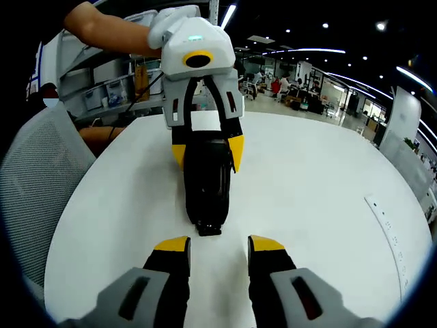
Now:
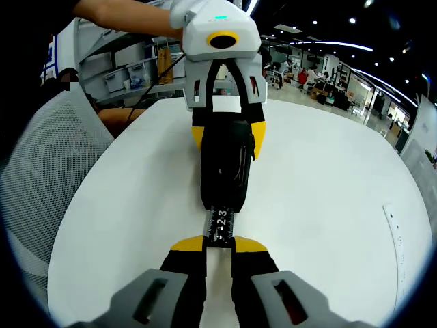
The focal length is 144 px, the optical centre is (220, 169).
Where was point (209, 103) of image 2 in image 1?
[187, 121]
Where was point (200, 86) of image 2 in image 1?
[178, 104]
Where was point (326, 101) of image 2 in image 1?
[300, 107]
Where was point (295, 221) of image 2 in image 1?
[281, 223]
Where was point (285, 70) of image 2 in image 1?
[258, 81]
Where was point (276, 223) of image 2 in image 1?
[262, 227]
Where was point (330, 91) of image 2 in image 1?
[304, 97]
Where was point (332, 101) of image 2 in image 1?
[306, 106]
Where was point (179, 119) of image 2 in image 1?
[158, 137]
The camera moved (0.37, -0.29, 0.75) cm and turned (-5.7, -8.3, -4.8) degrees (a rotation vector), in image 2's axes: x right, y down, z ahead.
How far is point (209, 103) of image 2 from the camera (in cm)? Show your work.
Match in image 1: (187, 121)
Lens distortion: too large to triangulate
Estimated depth: about 15.7 cm
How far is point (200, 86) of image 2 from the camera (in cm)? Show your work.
Match in image 1: (178, 104)
Lens distortion: too large to triangulate
Estimated depth: about 14.5 cm
